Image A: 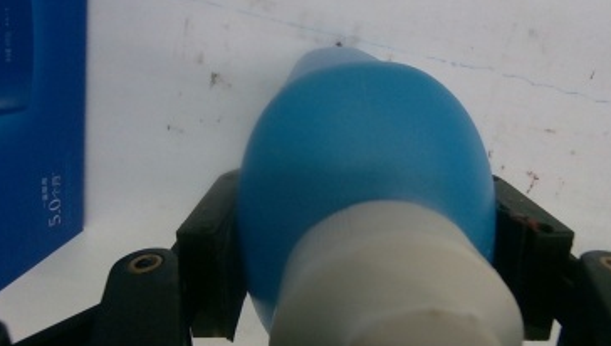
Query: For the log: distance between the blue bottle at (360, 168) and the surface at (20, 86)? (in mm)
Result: 186
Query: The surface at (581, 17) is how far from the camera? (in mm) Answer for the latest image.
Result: 208
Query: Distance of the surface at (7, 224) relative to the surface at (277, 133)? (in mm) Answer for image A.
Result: 185
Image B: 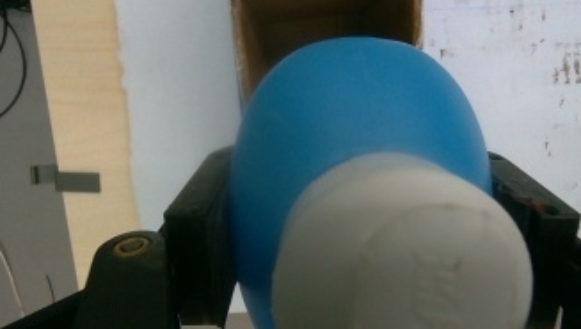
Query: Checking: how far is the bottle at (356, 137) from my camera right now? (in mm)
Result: 71
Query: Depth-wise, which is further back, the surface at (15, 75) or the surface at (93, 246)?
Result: surface at (15, 75)
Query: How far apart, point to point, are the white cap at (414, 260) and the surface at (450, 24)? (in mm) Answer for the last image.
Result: 366
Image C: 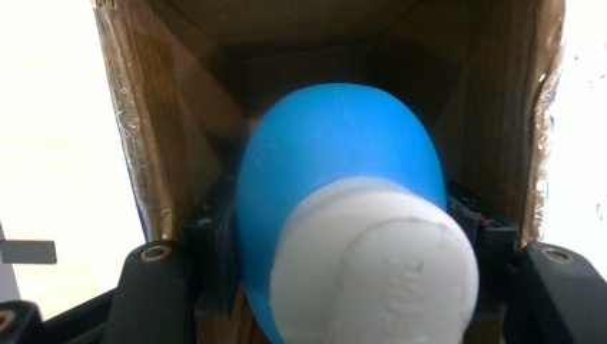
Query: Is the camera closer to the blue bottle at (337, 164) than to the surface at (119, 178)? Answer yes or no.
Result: yes
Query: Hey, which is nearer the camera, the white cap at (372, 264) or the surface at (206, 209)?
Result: white cap at (372, 264)
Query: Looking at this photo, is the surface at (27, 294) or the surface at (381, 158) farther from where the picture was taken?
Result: surface at (27, 294)
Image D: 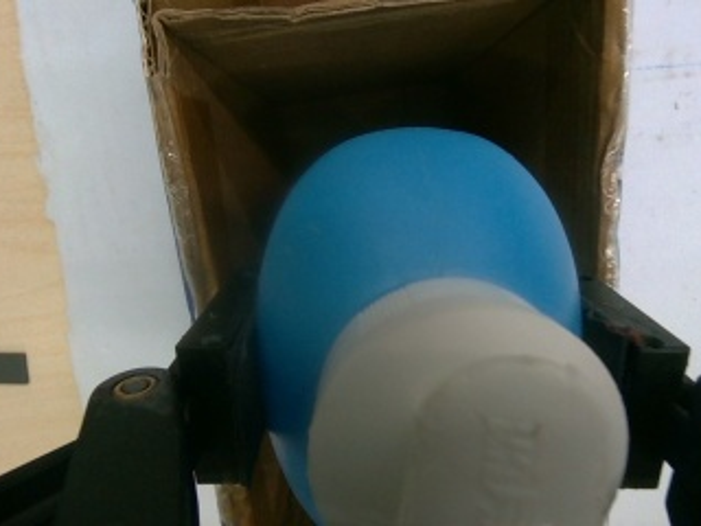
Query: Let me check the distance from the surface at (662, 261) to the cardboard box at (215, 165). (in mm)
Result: 268
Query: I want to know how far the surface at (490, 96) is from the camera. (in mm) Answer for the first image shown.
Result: 224
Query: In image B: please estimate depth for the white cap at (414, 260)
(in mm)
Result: 51
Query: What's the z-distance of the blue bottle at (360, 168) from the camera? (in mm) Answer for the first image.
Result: 70
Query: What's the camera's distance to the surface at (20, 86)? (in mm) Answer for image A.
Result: 177
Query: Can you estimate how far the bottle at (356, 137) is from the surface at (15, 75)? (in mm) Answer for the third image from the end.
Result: 1183
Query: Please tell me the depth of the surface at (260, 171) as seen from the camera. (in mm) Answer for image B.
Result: 77
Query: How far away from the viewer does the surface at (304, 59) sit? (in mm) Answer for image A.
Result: 210
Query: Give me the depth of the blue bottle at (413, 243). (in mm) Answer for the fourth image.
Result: 72
